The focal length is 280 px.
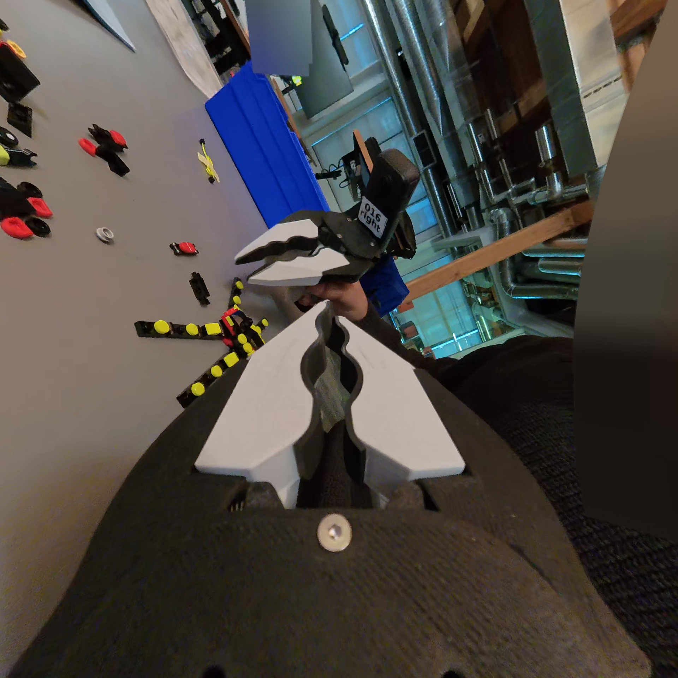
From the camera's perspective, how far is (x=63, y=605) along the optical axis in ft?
0.152

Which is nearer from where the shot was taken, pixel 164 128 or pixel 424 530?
pixel 424 530

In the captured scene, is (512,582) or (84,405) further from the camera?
(84,405)

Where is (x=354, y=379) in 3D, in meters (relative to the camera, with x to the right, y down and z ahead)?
(0.005, 0.014, 0.098)

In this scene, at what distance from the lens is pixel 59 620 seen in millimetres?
44

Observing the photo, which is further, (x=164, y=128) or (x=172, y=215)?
(x=164, y=128)

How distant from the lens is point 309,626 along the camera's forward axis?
0.040 meters

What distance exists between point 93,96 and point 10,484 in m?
0.260

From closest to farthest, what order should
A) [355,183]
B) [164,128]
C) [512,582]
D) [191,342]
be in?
[512,582], [191,342], [164,128], [355,183]

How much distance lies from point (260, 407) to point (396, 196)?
0.258 meters

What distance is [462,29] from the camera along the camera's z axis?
12.650ft

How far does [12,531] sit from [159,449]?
66 mm

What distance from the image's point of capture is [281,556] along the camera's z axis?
0.047 m

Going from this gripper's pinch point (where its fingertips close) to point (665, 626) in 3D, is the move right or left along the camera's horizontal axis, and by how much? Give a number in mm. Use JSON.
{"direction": "right", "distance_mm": 140}

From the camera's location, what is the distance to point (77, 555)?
97mm

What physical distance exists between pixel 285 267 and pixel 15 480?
19.3 centimetres

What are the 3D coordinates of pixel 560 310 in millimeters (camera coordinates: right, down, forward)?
(2804, -356, 3605)

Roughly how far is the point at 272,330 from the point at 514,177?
4798mm

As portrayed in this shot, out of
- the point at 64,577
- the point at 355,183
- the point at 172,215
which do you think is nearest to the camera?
the point at 64,577

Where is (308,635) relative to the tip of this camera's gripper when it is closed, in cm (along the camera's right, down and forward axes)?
(-0.4, 5.6, -11.3)

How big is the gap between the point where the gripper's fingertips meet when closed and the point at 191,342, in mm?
109

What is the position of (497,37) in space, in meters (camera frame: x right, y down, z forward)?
(1.793, -3.419, 3.227)

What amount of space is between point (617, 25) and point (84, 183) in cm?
347.6

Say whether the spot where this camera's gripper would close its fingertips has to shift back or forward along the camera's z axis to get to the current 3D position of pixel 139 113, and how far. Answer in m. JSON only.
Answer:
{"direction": "forward", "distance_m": 0.101}

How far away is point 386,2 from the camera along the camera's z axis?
4.315 metres

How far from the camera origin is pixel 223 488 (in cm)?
6.1

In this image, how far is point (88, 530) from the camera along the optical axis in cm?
10.3
